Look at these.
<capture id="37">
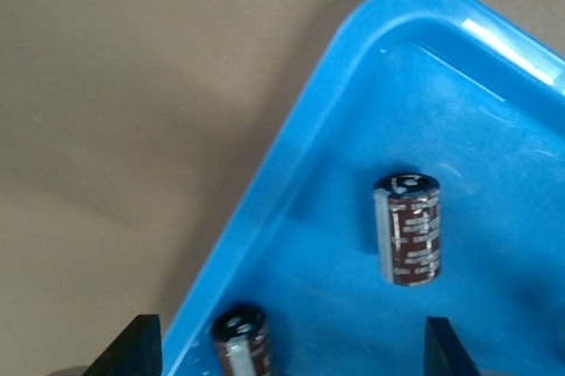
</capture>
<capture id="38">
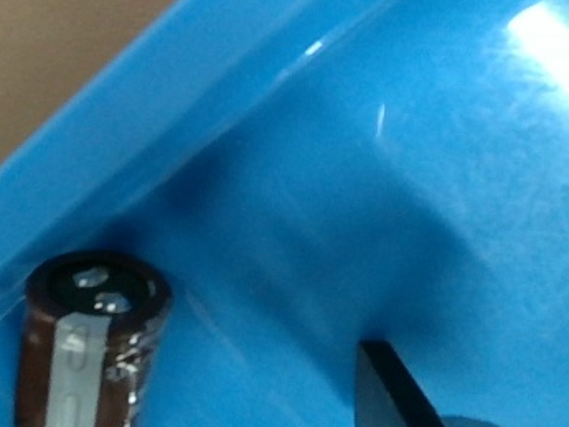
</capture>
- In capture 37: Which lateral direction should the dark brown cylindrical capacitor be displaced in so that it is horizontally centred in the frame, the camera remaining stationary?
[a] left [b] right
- a
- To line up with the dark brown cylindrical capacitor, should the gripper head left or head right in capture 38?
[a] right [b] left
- b
